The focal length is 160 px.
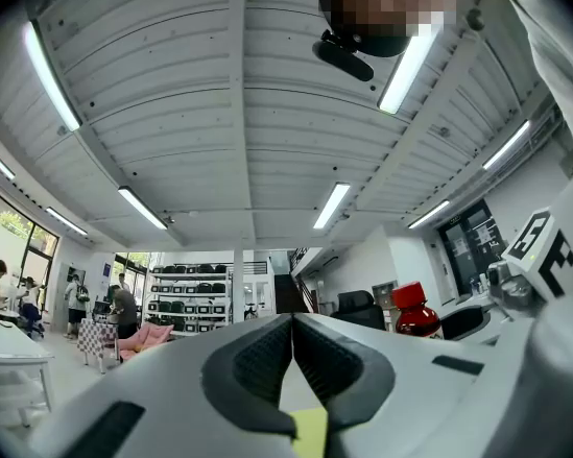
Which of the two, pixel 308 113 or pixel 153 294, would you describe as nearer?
pixel 308 113

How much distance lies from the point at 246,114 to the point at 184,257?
15.602 ft

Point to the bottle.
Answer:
(414,312)

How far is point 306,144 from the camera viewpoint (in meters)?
1.799

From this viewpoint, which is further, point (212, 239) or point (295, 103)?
point (212, 239)

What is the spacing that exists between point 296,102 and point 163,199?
2.544m

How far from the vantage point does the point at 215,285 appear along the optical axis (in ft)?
9.923

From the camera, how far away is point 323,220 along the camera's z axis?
8.964ft

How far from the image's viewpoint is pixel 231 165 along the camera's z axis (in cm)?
197.3

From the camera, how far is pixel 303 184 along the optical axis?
2.440 metres

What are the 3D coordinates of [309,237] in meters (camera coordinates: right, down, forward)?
(0.628, 0.227, 4.285)

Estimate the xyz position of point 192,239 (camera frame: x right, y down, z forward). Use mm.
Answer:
(-2389, 247, 3695)

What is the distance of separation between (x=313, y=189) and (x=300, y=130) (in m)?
1.076

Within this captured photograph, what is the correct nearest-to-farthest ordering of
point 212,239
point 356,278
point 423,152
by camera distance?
1. point 423,152
2. point 212,239
3. point 356,278

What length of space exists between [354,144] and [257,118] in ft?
3.976

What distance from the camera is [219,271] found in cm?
313.6

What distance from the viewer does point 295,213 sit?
3163 mm

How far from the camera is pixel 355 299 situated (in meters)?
1.213
